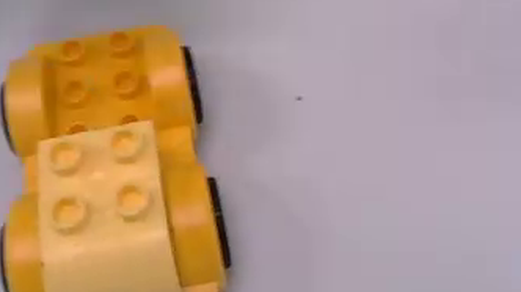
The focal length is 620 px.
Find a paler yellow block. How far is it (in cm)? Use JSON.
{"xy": [109, 240], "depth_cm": 15.1}
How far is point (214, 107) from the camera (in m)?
0.22
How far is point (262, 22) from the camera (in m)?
0.24
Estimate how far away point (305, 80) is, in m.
0.22
